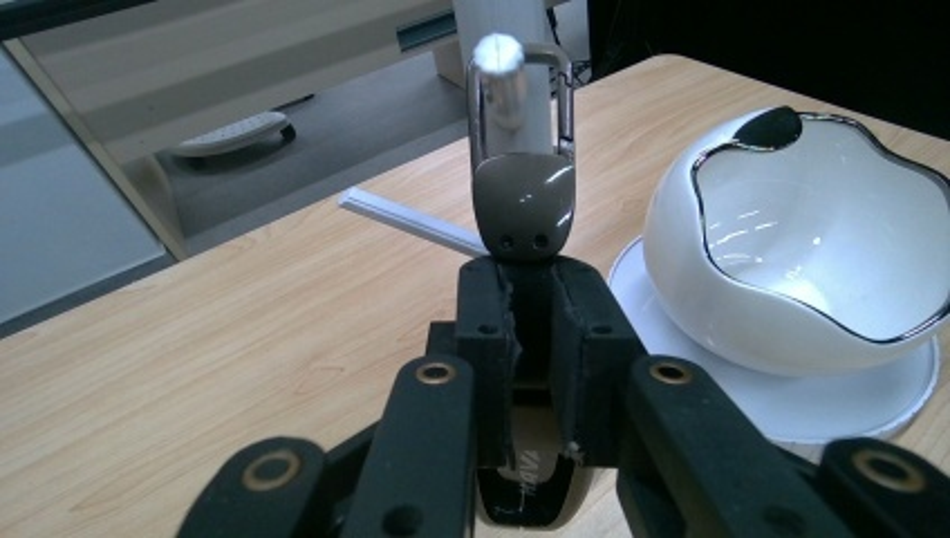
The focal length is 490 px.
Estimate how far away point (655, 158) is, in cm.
41.6
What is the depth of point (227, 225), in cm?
150.4
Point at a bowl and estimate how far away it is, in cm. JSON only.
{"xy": [796, 232], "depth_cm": 27.6}
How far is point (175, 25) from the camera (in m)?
1.100
